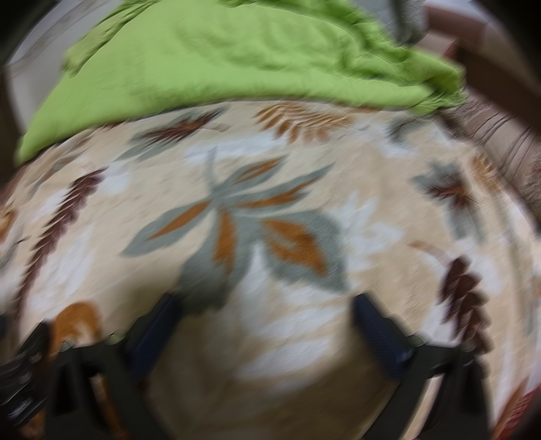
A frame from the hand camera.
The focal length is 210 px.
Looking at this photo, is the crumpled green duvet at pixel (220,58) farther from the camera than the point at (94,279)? Yes
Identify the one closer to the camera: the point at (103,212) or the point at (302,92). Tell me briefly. The nearer one is the point at (103,212).
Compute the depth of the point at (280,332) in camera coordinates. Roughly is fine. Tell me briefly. Around 9 centimeters.
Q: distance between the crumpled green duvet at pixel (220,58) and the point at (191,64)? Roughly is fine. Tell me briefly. ~6 centimeters
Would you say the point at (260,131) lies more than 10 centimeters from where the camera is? Yes
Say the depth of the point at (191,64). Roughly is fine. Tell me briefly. 27 centimeters or so.
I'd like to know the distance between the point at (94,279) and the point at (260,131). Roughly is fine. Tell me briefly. Straight line: 22 centimeters.
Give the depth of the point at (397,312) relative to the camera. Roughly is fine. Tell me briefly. That's 10 centimeters.
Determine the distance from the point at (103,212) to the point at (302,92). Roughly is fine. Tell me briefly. 34 centimeters or so.
